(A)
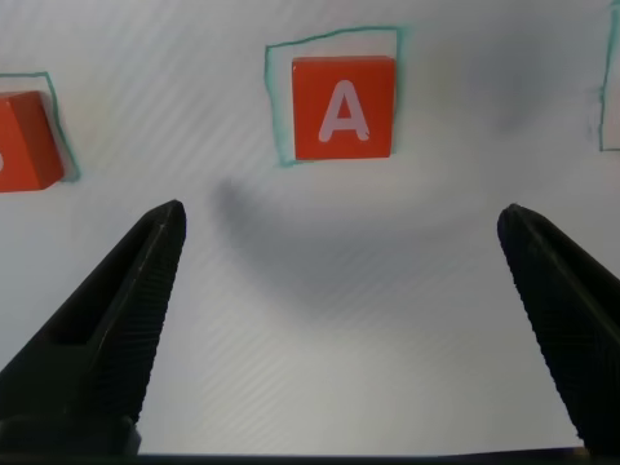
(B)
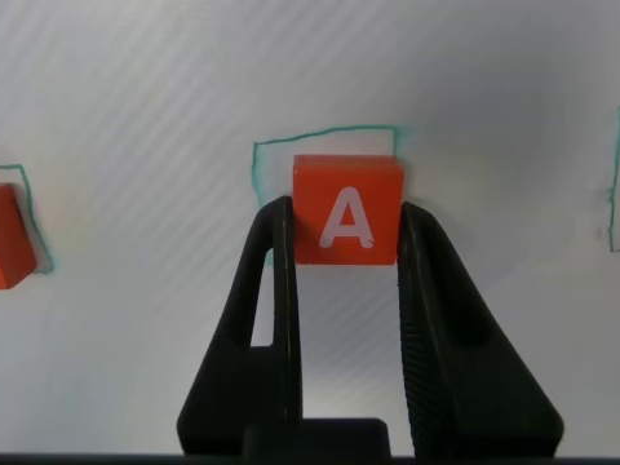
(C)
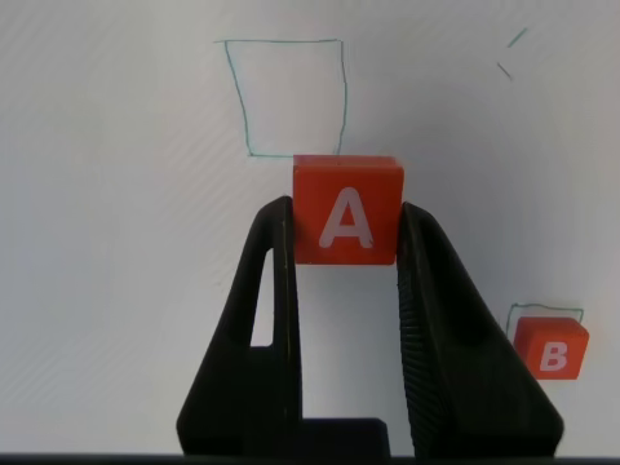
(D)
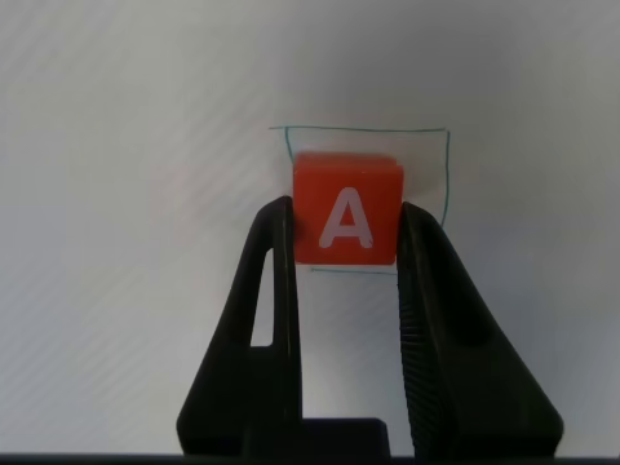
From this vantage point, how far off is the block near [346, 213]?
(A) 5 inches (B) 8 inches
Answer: A
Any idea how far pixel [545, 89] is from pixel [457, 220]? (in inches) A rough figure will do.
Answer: 2 inches
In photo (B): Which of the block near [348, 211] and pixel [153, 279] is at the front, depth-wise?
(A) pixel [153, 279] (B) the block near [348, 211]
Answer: B
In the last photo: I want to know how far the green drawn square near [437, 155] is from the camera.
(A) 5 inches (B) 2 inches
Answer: A
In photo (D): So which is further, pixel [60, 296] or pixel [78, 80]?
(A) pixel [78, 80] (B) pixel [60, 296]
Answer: B
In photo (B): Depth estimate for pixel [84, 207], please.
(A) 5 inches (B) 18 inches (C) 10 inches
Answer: A
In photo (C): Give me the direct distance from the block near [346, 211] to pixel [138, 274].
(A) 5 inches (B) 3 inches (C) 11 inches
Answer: A
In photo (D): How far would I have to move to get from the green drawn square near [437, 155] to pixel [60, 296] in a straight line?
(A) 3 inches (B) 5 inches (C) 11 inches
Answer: B
